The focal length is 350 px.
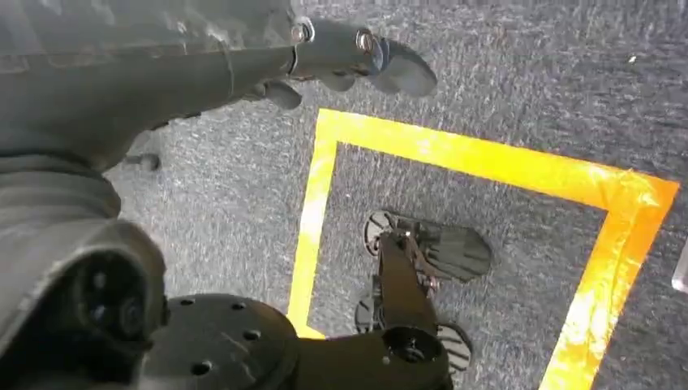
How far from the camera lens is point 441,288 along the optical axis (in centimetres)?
59.0

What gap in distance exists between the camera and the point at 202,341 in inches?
6.92

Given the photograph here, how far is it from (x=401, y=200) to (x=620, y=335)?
36.6 centimetres

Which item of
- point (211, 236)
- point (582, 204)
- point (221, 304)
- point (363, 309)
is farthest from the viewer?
point (211, 236)

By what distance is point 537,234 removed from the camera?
1.683 ft

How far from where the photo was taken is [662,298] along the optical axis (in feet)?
1.471

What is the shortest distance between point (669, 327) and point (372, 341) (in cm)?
44.5

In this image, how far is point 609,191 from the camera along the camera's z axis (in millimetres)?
465

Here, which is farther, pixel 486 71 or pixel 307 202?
pixel 307 202

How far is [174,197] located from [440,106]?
2.442 feet

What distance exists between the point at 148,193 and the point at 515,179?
37.64 inches

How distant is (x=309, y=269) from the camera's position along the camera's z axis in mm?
739

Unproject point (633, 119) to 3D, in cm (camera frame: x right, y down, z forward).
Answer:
(36.8, -10.1, 44.6)

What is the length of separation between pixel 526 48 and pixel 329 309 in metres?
0.584

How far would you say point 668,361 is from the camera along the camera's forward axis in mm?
452

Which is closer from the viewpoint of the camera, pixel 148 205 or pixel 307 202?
pixel 307 202

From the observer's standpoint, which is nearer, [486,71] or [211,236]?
[486,71]

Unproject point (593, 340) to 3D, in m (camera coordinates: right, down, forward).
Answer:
(0.349, 0.205, 0.492)

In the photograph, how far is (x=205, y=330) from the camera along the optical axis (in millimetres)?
184

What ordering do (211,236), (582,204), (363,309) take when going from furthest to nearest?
(211,236), (363,309), (582,204)

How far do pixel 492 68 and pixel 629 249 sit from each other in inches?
12.29

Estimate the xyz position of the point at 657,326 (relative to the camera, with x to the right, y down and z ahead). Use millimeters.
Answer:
(406, 171, 454)

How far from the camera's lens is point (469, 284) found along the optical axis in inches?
22.37
